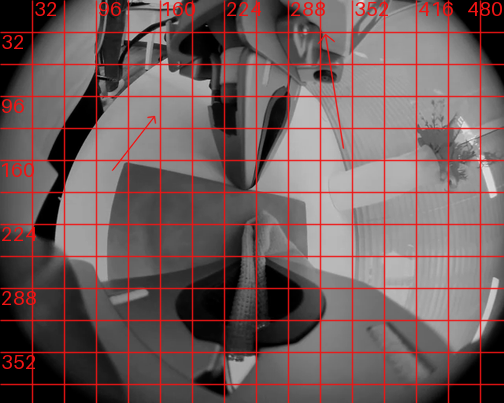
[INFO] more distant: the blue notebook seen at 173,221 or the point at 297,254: point at 297,254
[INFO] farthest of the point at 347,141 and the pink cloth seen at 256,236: point at 347,141
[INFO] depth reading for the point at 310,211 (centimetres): 20.2
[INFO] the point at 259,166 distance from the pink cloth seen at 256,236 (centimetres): 6.7
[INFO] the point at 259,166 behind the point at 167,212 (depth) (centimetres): 3.4
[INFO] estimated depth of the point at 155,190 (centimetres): 8.0
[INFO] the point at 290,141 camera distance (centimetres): 21.8
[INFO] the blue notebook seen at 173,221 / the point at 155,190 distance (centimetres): 3.0
